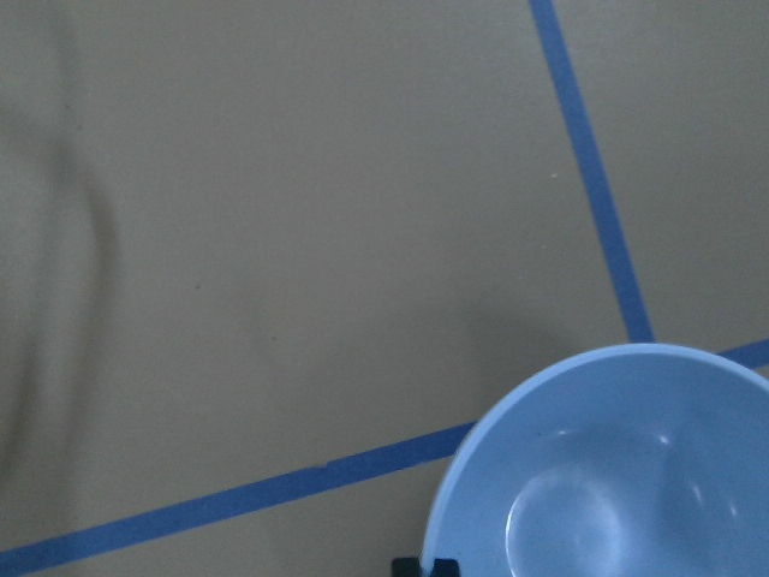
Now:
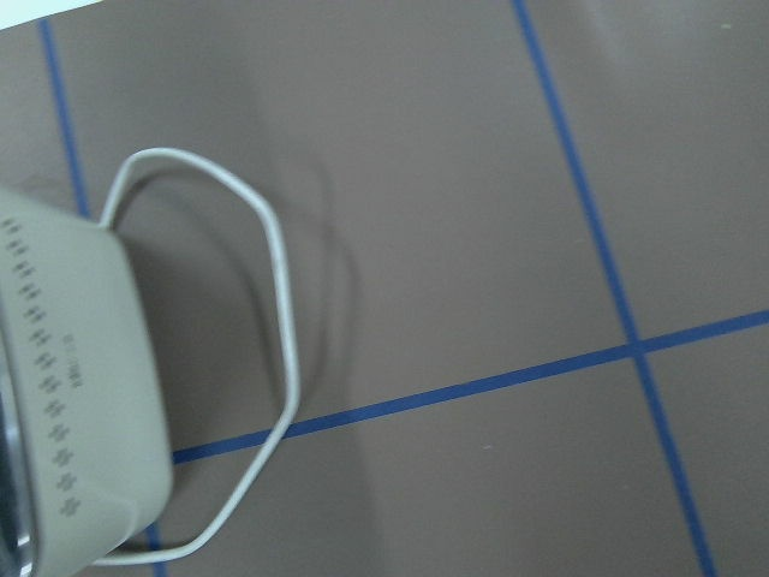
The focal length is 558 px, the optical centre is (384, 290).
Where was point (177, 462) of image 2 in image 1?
out of view
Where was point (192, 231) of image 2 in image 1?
out of view
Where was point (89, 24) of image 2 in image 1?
out of view
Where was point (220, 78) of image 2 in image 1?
out of view
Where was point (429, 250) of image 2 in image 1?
[220, 223]
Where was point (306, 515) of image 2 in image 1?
out of view
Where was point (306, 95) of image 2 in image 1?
out of view
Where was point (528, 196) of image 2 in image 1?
[402, 128]
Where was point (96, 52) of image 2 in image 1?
out of view
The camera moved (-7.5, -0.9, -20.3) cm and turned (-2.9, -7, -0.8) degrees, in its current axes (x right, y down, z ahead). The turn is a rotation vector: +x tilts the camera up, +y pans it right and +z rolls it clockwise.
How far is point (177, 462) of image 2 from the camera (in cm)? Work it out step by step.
Match in image 1: out of view, so can't triangulate
Depth by eye ≈ 43.7 cm
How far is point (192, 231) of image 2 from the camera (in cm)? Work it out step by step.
Match in image 1: out of view, so can't triangulate
Depth by eye ≈ 45.7 cm
